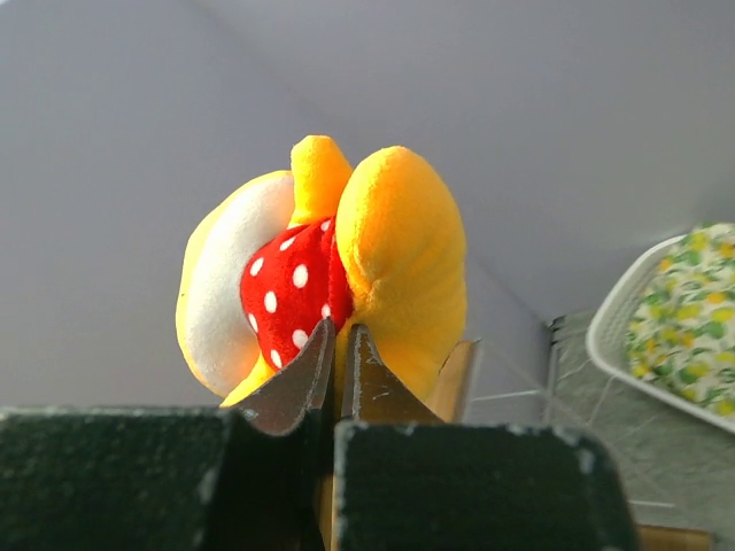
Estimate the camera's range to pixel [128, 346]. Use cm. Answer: Approx. 41.3 centimetres.
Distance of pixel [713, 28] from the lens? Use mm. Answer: Approx. 451 millimetres.
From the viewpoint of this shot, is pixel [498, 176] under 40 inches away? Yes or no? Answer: Yes.
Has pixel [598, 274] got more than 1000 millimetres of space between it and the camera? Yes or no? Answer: No.
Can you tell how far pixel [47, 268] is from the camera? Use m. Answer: Approx. 0.393 metres.
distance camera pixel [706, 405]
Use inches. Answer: Approx. 20.6 inches.
